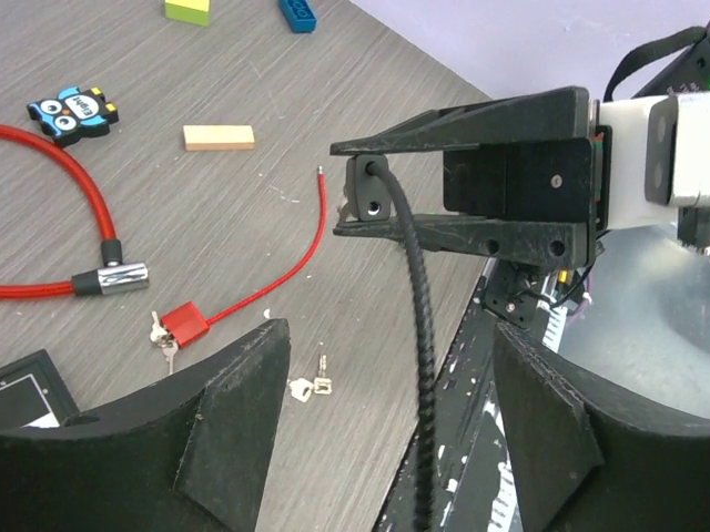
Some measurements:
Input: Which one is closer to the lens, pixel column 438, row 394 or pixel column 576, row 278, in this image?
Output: Pixel column 438, row 394.
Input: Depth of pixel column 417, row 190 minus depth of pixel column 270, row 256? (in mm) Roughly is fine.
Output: Roughly 103 mm.
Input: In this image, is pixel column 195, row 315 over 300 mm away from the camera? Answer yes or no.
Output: Yes.
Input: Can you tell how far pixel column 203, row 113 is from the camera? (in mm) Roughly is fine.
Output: Roughly 585 mm.
